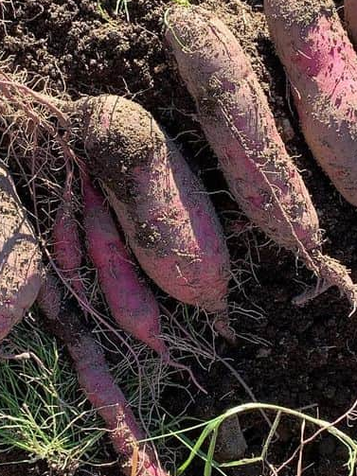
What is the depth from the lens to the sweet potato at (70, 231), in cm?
104.5
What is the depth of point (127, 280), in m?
1.047
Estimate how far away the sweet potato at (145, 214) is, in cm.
102.8
